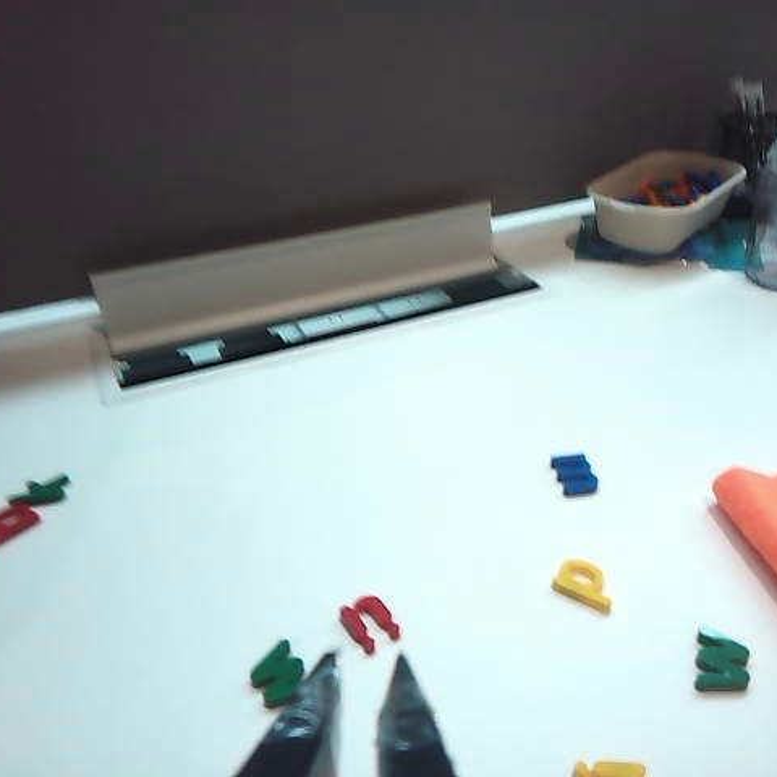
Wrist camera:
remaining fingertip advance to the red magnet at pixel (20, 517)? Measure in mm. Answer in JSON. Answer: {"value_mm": 277}
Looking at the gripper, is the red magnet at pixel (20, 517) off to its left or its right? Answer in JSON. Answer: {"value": "left"}
